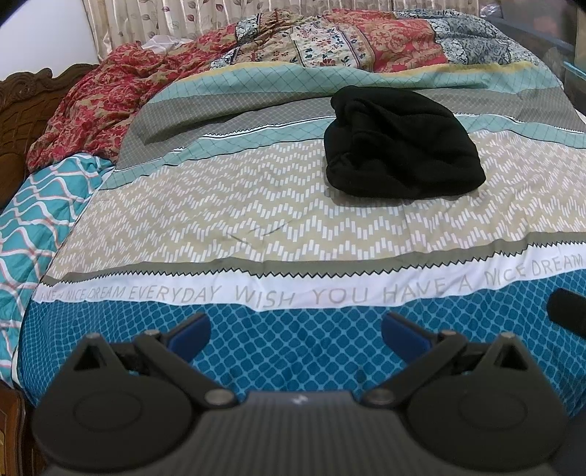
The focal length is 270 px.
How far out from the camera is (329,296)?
265 mm

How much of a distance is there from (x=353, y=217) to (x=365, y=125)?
0.119 m

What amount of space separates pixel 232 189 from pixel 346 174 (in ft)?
0.606

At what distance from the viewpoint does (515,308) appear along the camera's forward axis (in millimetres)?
201

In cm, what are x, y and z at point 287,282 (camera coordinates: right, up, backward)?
(-1.3, -3.2, -28.3)

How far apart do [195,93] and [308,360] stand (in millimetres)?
690

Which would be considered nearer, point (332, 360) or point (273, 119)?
point (332, 360)

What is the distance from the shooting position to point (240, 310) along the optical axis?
264 mm

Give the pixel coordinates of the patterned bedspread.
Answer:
(220, 220)

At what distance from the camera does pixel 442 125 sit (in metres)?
0.316

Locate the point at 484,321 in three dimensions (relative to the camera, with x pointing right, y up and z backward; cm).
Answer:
(17.4, -6.5, -20.8)

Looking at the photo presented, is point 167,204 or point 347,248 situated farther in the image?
point 167,204

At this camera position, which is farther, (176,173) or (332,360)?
(176,173)

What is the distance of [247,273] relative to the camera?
0.296m

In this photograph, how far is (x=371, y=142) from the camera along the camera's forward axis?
0.997 feet

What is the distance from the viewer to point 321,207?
13.65 inches

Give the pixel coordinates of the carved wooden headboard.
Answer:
(26, 99)

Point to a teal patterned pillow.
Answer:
[40,216]

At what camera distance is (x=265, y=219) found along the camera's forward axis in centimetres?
34.4

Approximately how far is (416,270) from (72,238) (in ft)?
2.108
